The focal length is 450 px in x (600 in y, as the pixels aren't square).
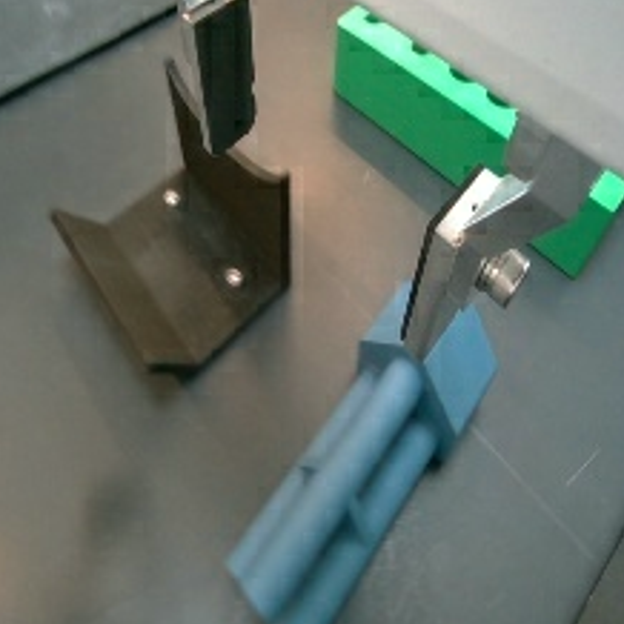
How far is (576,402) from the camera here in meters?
0.272

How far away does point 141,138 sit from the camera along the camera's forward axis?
0.369 metres

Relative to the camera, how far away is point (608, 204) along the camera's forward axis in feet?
0.905

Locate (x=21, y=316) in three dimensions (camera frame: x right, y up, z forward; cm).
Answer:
(-19.3, -0.2, 28.8)

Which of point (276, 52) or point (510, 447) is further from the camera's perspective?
point (276, 52)

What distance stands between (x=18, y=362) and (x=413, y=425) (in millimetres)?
241

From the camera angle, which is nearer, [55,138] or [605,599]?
[605,599]

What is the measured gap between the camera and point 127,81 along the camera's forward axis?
40.3 cm

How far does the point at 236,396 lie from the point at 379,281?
0.372 feet

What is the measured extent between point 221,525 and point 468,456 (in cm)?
13.9

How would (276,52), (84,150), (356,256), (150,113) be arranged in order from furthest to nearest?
(276,52)
(150,113)
(84,150)
(356,256)

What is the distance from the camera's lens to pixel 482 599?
22.3cm

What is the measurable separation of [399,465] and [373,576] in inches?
1.72

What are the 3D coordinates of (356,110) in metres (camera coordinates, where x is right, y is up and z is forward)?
(0.039, 0.133, 0.391)

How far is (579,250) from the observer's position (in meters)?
0.299

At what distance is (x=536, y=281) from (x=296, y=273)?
0.166 m

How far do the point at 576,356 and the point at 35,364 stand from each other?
34.1 centimetres

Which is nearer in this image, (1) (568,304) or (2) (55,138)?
(1) (568,304)

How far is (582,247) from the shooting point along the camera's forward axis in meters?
0.297

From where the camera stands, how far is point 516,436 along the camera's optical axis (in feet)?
0.858

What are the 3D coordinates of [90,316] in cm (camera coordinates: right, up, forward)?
(-14.7, -0.2, 28.9)

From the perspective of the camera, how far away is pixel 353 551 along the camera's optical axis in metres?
0.212

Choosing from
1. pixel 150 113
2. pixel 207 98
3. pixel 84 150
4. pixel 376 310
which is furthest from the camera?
pixel 150 113
